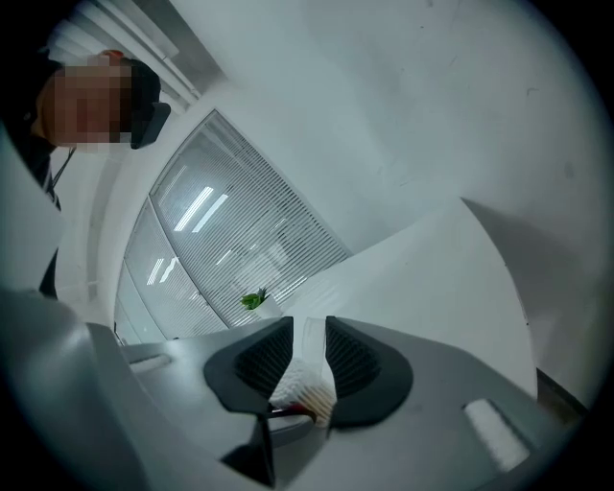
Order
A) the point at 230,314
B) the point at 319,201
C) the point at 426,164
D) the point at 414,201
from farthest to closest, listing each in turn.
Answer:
the point at 230,314 → the point at 319,201 → the point at 414,201 → the point at 426,164

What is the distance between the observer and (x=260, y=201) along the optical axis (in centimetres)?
100.3

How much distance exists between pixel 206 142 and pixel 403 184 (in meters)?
1.529

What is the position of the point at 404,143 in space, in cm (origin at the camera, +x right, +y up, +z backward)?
(30.9, 31.0, -34.2)

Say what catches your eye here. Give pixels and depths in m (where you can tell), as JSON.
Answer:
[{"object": "swabs", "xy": [302, 387]}, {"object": "plant", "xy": [252, 298], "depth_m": 0.608}, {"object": "clear lid", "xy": [311, 338]}]

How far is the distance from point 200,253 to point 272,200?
2.499 feet

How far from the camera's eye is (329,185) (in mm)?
920

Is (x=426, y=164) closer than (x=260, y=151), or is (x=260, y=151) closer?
(x=426, y=164)

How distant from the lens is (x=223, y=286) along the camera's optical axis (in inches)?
42.58

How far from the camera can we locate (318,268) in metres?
1.005

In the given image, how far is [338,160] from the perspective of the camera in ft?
2.522

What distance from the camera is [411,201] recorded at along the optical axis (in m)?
0.509

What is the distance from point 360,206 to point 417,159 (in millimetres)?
566

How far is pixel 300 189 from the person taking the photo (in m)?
0.955

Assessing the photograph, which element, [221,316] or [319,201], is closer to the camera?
[319,201]

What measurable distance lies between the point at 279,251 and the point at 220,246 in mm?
492

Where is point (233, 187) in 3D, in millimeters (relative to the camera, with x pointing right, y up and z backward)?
(-542, 433, -1011)

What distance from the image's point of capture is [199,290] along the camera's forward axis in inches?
43.52
